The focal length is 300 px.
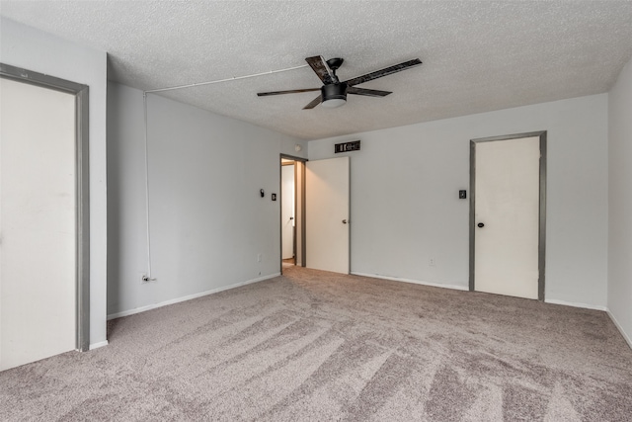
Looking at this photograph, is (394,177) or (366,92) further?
(394,177)

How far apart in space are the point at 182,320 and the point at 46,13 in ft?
8.93

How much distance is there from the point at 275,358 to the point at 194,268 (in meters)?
2.06

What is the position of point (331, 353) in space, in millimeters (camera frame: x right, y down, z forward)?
(122, 1137, 2422)

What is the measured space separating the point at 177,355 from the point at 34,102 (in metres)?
2.20

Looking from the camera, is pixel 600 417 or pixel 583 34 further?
pixel 583 34

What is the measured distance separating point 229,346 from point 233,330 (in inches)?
12.9

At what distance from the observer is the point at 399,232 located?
4.83m

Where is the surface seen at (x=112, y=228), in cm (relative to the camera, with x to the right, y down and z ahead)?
(-214, 19, 318)

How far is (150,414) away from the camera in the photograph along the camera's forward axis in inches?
67.2

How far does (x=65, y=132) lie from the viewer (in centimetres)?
240

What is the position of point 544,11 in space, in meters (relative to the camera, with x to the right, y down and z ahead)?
(1.51, -1.31, 2.00)

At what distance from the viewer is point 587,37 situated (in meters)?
2.27

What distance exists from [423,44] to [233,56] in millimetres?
1577

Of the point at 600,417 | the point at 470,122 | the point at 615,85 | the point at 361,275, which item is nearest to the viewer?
the point at 600,417

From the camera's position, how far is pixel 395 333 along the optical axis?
281 centimetres

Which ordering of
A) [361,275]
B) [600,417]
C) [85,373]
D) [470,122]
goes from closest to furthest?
[600,417] < [85,373] < [470,122] < [361,275]

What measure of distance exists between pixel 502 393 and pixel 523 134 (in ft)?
10.7

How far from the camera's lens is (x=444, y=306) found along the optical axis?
11.7 ft

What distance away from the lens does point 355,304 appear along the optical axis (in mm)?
3650

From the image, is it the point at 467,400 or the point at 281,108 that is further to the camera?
the point at 281,108

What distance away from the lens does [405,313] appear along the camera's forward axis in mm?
3346

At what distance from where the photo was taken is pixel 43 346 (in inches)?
91.6
